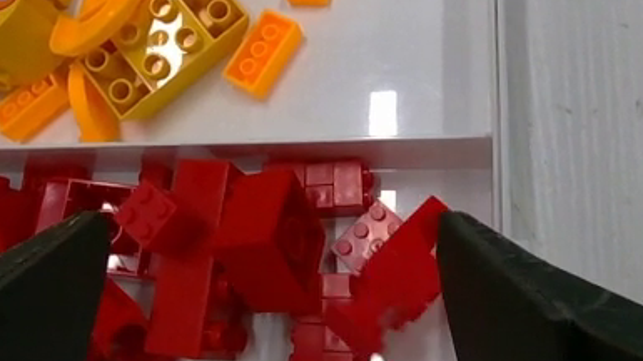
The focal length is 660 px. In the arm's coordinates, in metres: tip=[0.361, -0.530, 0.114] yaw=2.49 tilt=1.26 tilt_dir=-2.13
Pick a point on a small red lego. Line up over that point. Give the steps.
Small red lego: pixel (271, 236)
Going straight down, the gripper lands at: (331, 274)
Offset right in the image ≈ -0.010 m
Offset up in the image ≈ 0.006 m
Image right, in the arm's axes = (cos(yaw), sin(yaw)) = (cos(2.49), sin(2.49)) = (-0.795, 0.606)
Image up, in the arm's axes = (-sin(yaw), cos(yaw)) = (-0.606, -0.795)
Move = offset right × image right + offset up × image up = -0.010 × (-0.795, 0.606) + 0.006 × (-0.606, -0.795) = (0.004, -0.011) m
Goal = tip + move = (0.361, -0.530) + (0.004, -0.011) = (0.365, -0.541) m
Distance to move = √(0.004² + (-0.011)²) = 0.012 m
Lined up before moving (within 0.02 m)? 0.012 < 0.02, so yes
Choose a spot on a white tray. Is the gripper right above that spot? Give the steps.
White tray: pixel (389, 86)
Going straight down, the gripper lands at: (331, 274)
Offset right in the image ≈ 0.020 m
Offset up in the image ≈ 0.072 m
Image right, in the arm's axes = (cos(yaw), sin(yaw)) = (cos(2.49), sin(2.49)) = (-0.795, 0.606)
Image up, in the arm's axes = (-sin(yaw), cos(yaw)) = (-0.606, -0.795)
Move = offset right × image right + offset up × image up = 0.020 × (-0.795, 0.606) + 0.072 × (-0.606, -0.795) = (-0.060, -0.045) m
Goal = tip + move = (0.361, -0.530) + (-0.060, -0.045) = (0.301, -0.575) m
Distance to move = √((-0.060)² + (-0.045)²) = 0.075 m
Lined up (within 0.02 m)? 0.075 ≥ 0.02, so no
